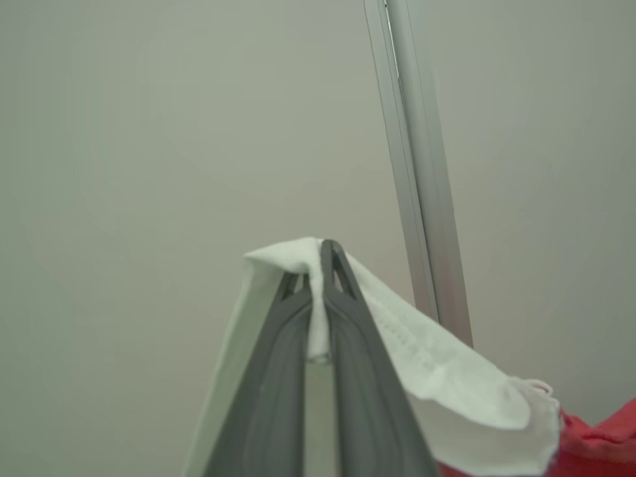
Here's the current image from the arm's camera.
- Depth reading at the point at <147, 57>? Round it.
- 33 centimetres
- checking depth order, the silver rail at <420, 165> or the plain pale wall at <101, 165> nearer the camera?
- The plain pale wall
- Depth of the point at <15, 275> from the viewer? Round it.
- 30 centimetres
- What's the distance to the point at <244, 168> from the camera position? Round it.
- 34 centimetres
- How far from the camera would you say the point at <55, 299> is? Round it.
- 31 centimetres
- How far is the point at <199, 260> from me, looking through this camera? Round it.
- 33 centimetres
- The point at <580, 173> — depth? Round it.
- 41 centimetres
- What's the z-distance of the point at <158, 400> from the camera? Round it.
- 32 centimetres
